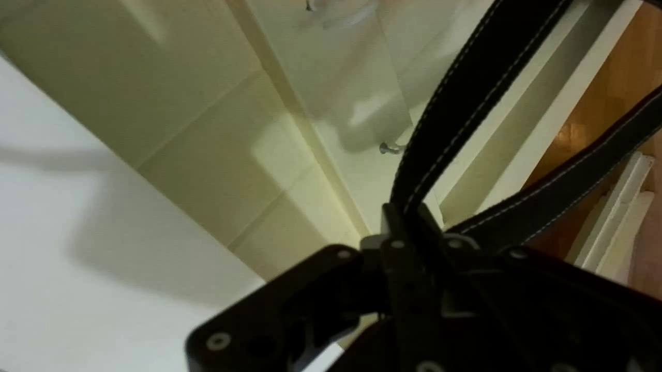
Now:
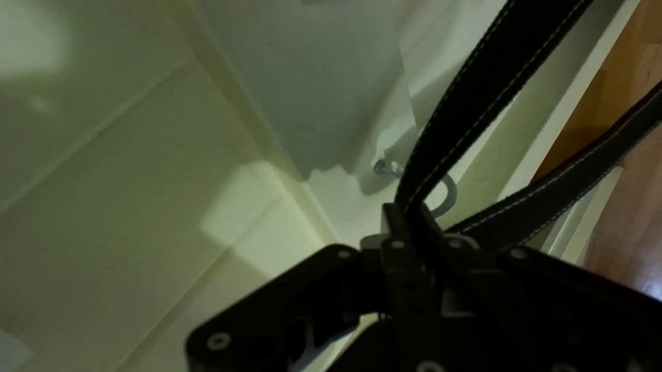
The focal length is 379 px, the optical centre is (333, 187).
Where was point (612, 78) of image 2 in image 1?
[631, 104]
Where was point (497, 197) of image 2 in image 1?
[491, 189]
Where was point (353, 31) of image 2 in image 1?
[358, 50]
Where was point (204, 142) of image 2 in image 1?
[264, 120]
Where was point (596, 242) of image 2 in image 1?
[636, 272]
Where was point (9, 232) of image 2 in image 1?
[161, 160]
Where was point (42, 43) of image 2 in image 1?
[188, 56]
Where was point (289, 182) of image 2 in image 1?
[317, 153]
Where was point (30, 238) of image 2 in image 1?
[170, 166]
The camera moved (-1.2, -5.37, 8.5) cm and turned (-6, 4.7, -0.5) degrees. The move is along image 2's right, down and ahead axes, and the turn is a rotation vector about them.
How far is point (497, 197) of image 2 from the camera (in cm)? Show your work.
Same point in image 1: (491, 189)
Lens distortion: small
Without the rotation = (491, 189) rotated by (6, -4.7, 0.5) degrees = (456, 151)
Disparity in y = 151 − 197 = -46 px
Pixels from centre = 151 − 187 = -36 px
Depth = (focal length × move down − pixels from centre × move ahead) / disparity = (379 × (-5.37) − (-36) × 8.5) / (-46) = (-2035.23 − (-306)) / (-46) = -1729.23 / (-46) = 37.6 cm
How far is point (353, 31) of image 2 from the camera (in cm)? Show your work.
Same point in image 1: (358, 50)
Lens distortion: small
Without the rotation = (358, 50) rotated by (6, -4.7, 0.5) degrees = (329, 4)
Disparity in y = 4 − 31 = -27 px
Pixels from centre = 4 − 187 = -183 px
Depth = (focal length × move down − pixels from centre × move ahead) / disparity = (379 × (-5.37) − (-183) × 8.5) / (-27) = (-2035.23 − (-1555.5)) / (-27) = -479.73 / (-27) = 17.8 cm
